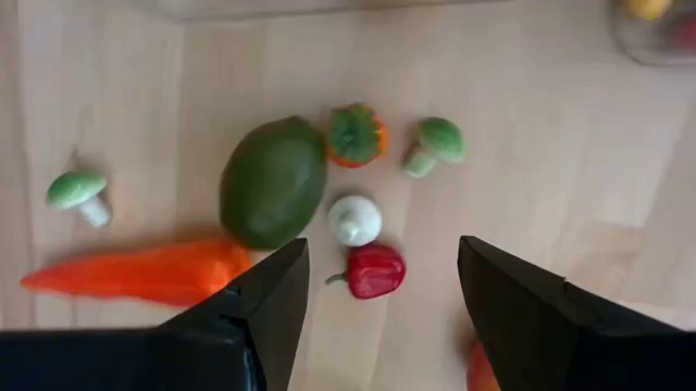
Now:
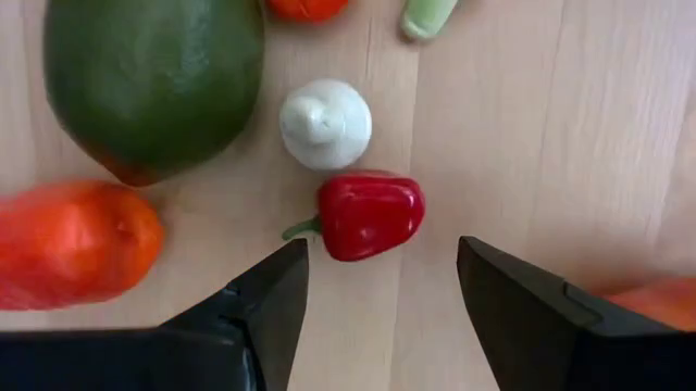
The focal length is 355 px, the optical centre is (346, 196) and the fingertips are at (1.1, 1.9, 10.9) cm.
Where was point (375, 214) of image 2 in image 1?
[378, 275]
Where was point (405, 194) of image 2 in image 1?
[395, 265]
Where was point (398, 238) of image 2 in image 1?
[389, 289]
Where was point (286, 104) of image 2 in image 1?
[334, 207]
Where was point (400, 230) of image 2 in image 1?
[391, 285]
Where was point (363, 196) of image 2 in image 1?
[372, 265]
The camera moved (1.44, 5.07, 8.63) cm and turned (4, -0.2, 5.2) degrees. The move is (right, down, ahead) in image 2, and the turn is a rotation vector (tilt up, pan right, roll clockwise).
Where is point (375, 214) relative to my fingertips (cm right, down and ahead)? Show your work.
Same point in image 1: (378, 275)
Lens distortion: small
With the camera's turn undone = (378, 275) rotated by (-4, 0.2, -5.2) degrees = (388, 298)
Shift in y = 298 - 214 = 84 px
Pixels from centre = 298 - 196 = 102 px
Depth = (focal length × move down - pixels from centre × move ahead) / shift = (355 × 5.07 - 102 × 8.63) / 84 = (1799.85 - 880.26) / 84 = 919.59 / 84 = 10.9 cm
Right of the camera = (x - centre x) × depth / focal length = (375 - 346) × 10.9 / 355 = 0.9 cm
Down from the camera = (y - centre y) × depth / focal length = (214 - 196) × 10.9 / 355 = 0.6 cm
From the fingertips = (right, down, depth) - fingertips = (0.9, 0.6, 10.9) - (1.1, 1.9, 10.9) = (-0.2, -1.3, 0.0) cm
If I closed now, would that point be between the fingertips? maybe
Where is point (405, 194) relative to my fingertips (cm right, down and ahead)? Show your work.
Same point in image 1: (395, 265)
Lens distortion: small
With the camera's turn undone = (395, 265) rotated by (-4, 0.2, -5.2) degrees = (404, 286)
Shift in y = 286 - 194 = 92 px
Pixels from centre = 286 - 196 = 90 px
Depth = (focal length × move down - pixels from centre × move ahead) / shift = (355 × 5.07 - 90 × 8.63) / 92 = (1799.85 - 776.7) / 92 = 1023.15 / 92 = 11.1 cm
Right of the camera = (x - centre x) × depth / focal length = (405 - 346) × 11.1 / 355 = 1.8 cm
Down from the camera = (y - centre y) × depth / focal length = (194 - 196) × 11.1 / 355 = -0.1 cm
From the fingertips = (right, down, depth) - fingertips = (1.8, -0.1, 11.1) - (1.1, 1.9, 10.9) = (0.7, -2.0, 0.2) cm
If I closed now, would that point be between the fingertips? maybe
